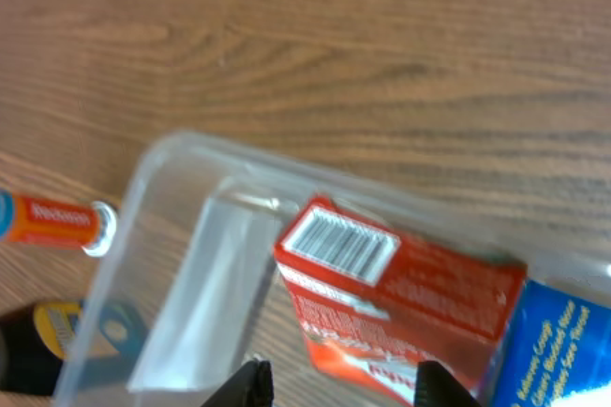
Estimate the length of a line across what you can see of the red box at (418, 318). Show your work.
Real size ≈ 7.3 cm
Edges: (279, 270), (495, 345)
Size in the image = sqrt((495 - 279)^2 + (345 - 270)^2) = 229 px
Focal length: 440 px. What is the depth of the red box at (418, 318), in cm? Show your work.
Distance = focal length * real size / size in the image = 440 * 7.3 / 229 = 14.0 cm
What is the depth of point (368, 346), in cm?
16.3
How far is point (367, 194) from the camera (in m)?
0.228
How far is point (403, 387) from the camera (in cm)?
17.4
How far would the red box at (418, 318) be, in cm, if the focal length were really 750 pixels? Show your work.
Distance = focal length * real size / size in the image = 750 * 7.3 / 229 = 23.9 cm
